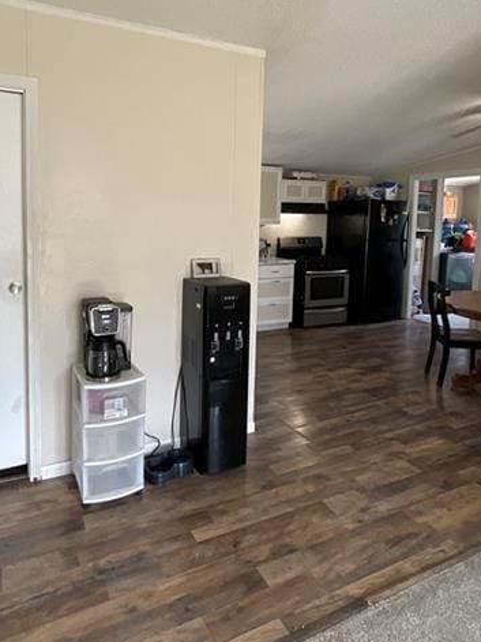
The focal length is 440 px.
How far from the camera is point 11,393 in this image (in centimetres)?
232

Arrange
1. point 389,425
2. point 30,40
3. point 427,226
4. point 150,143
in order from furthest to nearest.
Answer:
1. point 427,226
2. point 389,425
3. point 150,143
4. point 30,40

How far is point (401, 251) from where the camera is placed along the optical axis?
247 inches

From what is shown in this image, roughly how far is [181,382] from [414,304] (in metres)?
5.10

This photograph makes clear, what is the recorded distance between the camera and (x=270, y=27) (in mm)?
2344

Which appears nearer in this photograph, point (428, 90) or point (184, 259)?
point (184, 259)

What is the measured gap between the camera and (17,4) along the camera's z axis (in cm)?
183

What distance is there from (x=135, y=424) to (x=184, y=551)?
0.61m

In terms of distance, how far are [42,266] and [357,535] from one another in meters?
1.97

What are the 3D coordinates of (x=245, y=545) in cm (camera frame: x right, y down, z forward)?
(1, 95, 210)

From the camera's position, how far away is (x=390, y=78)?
10.8ft

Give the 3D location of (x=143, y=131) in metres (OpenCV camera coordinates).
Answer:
(-0.54, -1.05, 2.29)

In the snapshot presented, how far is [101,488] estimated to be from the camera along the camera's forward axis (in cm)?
229

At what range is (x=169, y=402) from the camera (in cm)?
274

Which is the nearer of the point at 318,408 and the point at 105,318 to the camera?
the point at 105,318

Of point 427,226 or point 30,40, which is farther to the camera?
point 427,226

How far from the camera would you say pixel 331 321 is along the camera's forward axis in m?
6.06

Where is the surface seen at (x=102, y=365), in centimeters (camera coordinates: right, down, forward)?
(-70, 21, 221)

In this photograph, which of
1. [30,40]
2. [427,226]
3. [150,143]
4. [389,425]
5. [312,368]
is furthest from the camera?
[427,226]

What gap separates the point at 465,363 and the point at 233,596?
3898 mm

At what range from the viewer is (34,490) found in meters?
2.36

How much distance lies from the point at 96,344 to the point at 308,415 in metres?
1.81

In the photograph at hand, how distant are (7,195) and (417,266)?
6.16m
